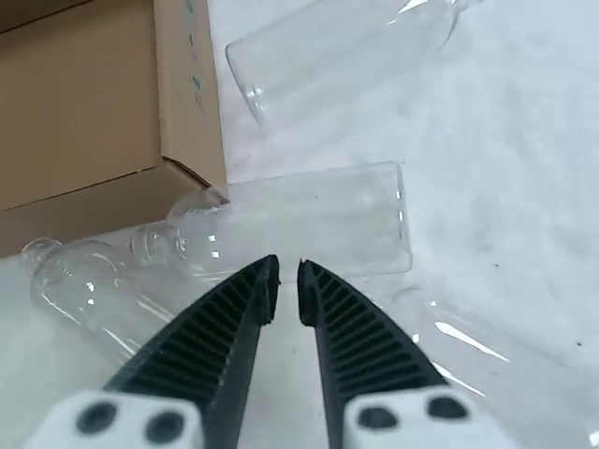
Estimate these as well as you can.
measured depth of the spot at (236, 307):
114 millimetres
range the spot at (264, 80) to the spot at (518, 218):
160 millimetres
point-to-point distance the spot at (428, 150)–the spot at (236, 307):
147 millimetres
lens-to-spot at (547, 396) distance:
175 millimetres
the spot at (345, 299) or the spot at (428, 150) nearer camera:
the spot at (345, 299)
distance from camera to the spot at (319, 81):
244 millimetres
